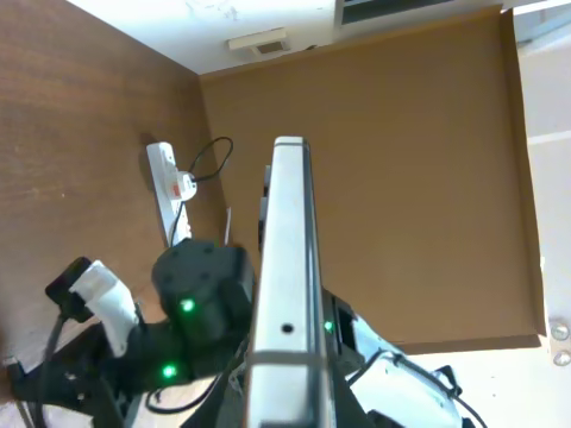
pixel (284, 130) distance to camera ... 105 centimetres
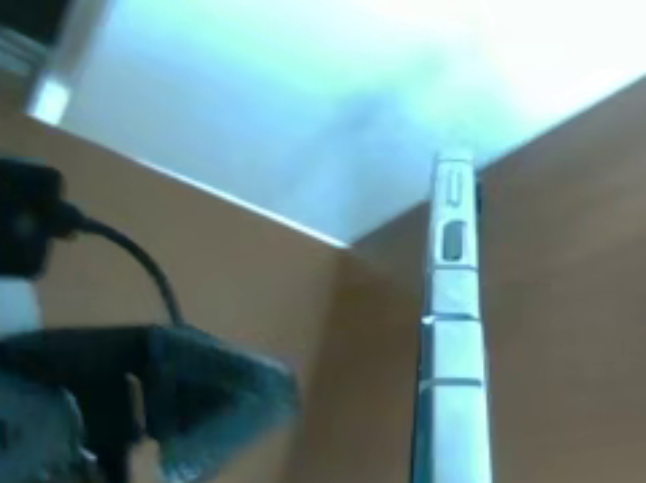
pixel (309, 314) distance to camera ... 109 centimetres
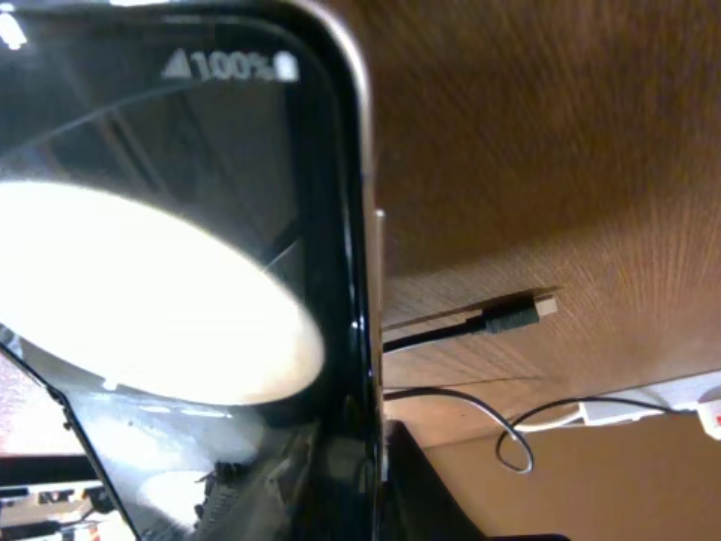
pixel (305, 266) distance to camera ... 9 centimetres
